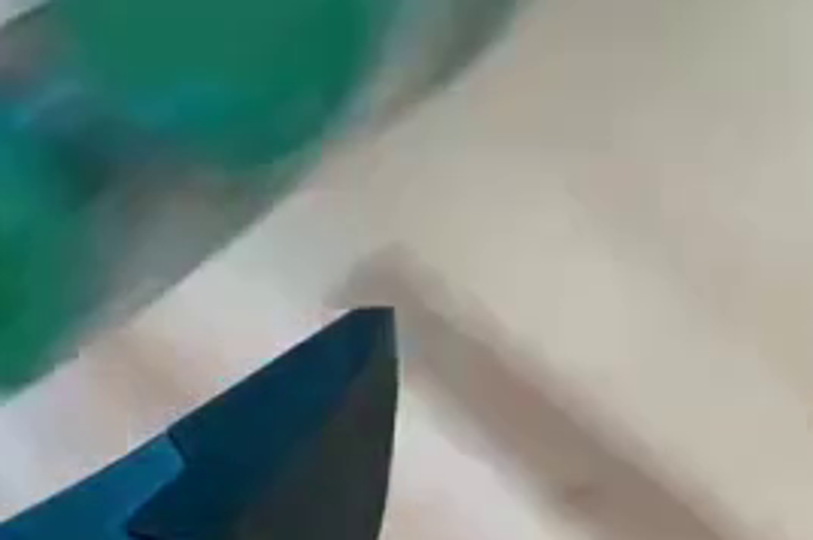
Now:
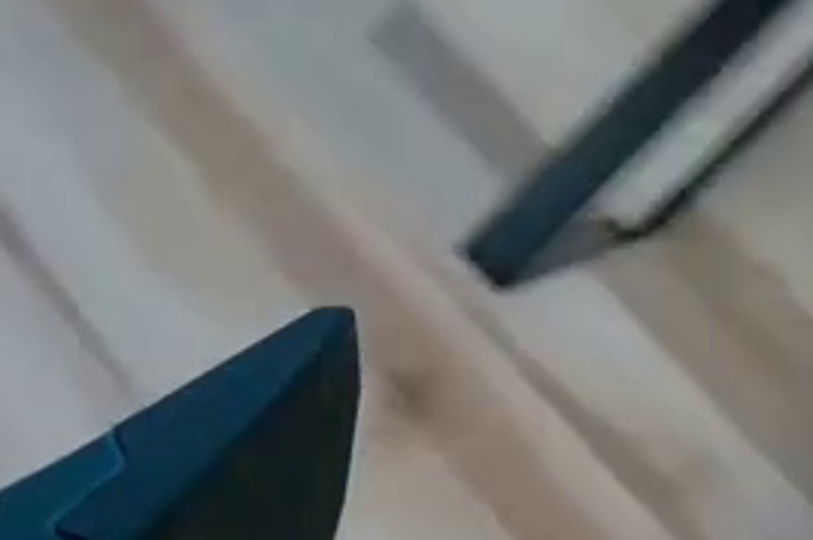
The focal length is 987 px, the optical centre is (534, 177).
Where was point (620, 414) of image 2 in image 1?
out of view
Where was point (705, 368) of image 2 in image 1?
out of view
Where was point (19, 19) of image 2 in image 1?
out of view
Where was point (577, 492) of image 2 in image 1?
out of view
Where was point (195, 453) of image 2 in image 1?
on the gripper
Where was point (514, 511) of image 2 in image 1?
out of view
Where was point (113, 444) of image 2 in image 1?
on the gripper
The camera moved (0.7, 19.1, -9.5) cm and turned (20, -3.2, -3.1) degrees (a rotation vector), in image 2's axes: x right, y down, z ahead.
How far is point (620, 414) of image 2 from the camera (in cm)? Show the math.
In image 1: out of view, so can't triangulate
Depth by eye ≈ 34.2 cm
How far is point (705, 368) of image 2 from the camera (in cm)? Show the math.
In image 1: out of view, so can't triangulate
Depth by eye ≈ 33.4 cm
